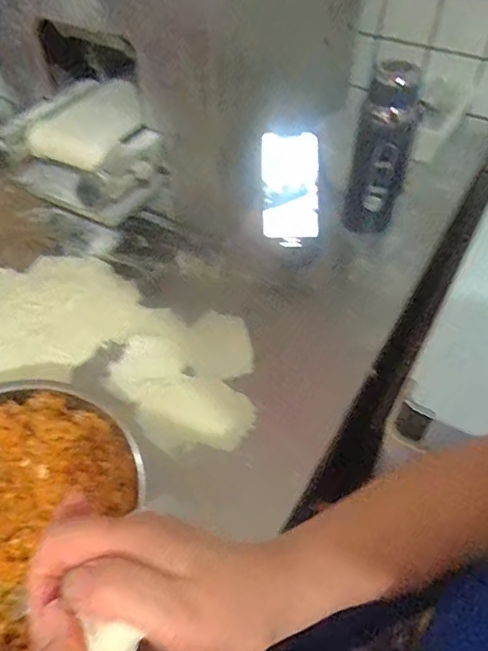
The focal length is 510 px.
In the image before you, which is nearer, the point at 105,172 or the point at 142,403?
the point at 142,403

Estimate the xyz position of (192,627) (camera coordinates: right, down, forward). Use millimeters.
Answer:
(-22, 131, 223)

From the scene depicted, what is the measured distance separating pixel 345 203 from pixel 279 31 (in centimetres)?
40.6

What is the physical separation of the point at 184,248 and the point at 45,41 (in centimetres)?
32.1

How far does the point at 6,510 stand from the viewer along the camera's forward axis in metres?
0.40

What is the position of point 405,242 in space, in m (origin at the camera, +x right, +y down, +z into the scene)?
(0.223, -0.114, 0.712)

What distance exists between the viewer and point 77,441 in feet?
1.39

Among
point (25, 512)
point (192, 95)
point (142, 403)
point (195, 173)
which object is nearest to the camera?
point (25, 512)

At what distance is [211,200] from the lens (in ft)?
2.29

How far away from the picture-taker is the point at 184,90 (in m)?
0.61

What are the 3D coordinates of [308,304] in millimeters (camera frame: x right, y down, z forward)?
(85, -28, 677)

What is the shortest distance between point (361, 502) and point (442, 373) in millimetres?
410

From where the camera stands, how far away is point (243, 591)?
0.792ft

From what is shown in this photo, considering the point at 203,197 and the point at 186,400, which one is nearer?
the point at 186,400

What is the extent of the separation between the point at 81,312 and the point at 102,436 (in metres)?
0.25

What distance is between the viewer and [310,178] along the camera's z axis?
662 millimetres

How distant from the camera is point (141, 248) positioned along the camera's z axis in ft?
2.48

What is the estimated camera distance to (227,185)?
67.9 cm

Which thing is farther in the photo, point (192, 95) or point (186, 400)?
point (192, 95)

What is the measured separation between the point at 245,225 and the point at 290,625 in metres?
0.52

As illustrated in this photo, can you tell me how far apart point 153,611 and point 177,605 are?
1.1 centimetres

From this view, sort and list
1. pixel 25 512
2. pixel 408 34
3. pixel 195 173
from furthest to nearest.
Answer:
pixel 408 34
pixel 195 173
pixel 25 512

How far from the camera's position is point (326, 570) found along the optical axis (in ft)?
0.87
